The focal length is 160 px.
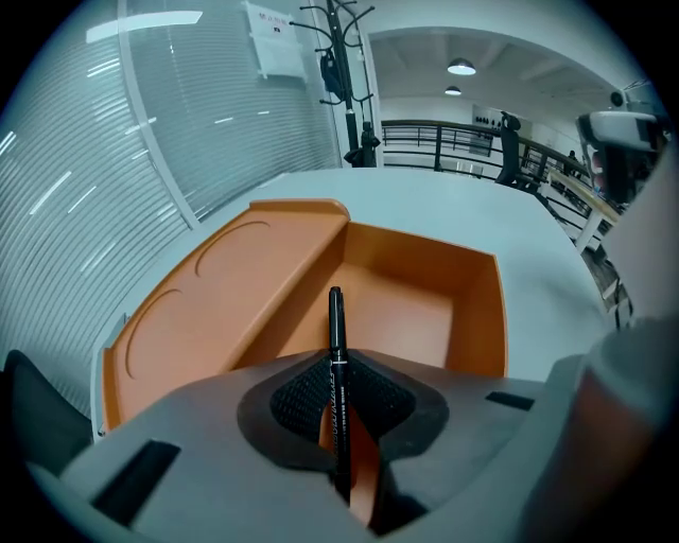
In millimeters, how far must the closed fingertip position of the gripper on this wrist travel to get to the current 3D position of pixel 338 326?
16

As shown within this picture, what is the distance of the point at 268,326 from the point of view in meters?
0.090

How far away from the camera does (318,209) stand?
14.2 cm

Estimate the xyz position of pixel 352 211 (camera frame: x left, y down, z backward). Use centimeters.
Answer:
(-2.6, -11.3, -29.2)

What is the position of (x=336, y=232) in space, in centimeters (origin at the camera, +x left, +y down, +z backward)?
(0.2, -3.1, -12.6)

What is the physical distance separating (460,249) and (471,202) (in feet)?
0.904

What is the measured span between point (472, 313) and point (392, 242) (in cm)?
8.8

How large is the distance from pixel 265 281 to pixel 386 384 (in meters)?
0.091

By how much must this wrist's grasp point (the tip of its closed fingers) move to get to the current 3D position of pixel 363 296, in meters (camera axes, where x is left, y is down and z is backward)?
(-0.015, -0.030, -0.039)

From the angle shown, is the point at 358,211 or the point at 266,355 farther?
the point at 358,211

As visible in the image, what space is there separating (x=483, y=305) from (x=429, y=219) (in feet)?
0.624

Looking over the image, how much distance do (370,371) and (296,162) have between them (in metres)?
1.007

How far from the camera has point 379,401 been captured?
2.58 inches

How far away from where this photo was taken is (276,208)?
0.544ft

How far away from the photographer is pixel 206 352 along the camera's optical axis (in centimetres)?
6.9

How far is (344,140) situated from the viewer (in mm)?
1050

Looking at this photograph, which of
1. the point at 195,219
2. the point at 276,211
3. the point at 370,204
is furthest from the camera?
the point at 195,219

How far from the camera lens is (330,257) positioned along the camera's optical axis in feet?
0.454

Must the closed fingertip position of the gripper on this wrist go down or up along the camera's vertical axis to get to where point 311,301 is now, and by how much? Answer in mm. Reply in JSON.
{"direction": "up", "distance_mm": 26}

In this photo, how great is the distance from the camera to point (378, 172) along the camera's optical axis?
45.7 cm

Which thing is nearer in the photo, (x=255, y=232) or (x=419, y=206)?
(x=255, y=232)

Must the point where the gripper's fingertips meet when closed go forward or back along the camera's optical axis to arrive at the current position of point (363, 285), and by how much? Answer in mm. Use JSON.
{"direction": "forward", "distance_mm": 47}

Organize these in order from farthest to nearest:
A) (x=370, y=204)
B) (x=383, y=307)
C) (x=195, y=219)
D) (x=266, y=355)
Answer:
(x=195, y=219) > (x=370, y=204) > (x=383, y=307) > (x=266, y=355)

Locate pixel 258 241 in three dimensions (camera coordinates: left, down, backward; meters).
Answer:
(0.072, -0.027, -0.134)

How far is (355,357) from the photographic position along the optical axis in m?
0.090

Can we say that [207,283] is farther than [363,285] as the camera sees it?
No

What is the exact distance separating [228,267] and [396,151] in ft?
9.118
